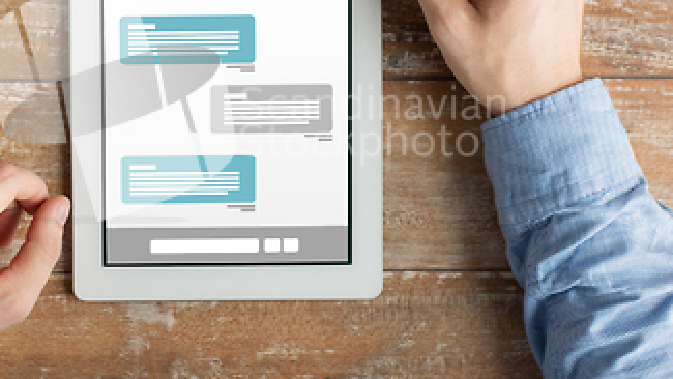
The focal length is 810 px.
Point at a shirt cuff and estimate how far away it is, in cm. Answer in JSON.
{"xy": [556, 154], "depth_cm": 46.8}
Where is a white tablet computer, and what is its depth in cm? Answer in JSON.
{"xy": [226, 98], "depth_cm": 49.7}
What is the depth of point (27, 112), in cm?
50.8
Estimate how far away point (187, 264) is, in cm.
50.3
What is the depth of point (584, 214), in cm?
46.1
